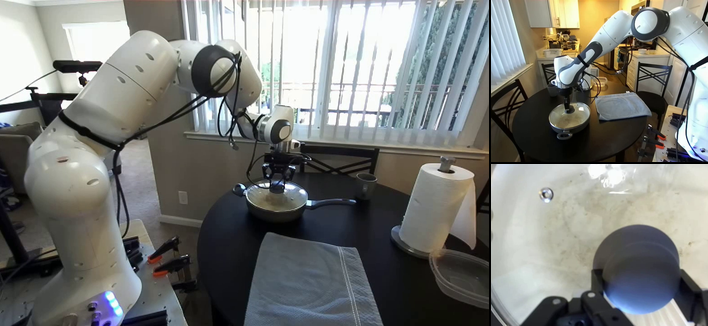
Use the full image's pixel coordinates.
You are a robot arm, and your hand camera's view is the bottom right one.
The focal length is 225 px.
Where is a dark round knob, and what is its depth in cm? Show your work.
Location: (637, 266)
Opposite edges: (619, 228), (659, 309)
Span in pixels = √((659 - 619)² + (309 - 228)²) = 90 px
Physical span ≈ 6.2 cm
Depth = focal length × physical span / span in pixels = 225 × 6.2 / 90 = 15.5 cm
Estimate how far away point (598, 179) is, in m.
0.234
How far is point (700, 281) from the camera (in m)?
0.270
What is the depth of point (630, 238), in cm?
15.3
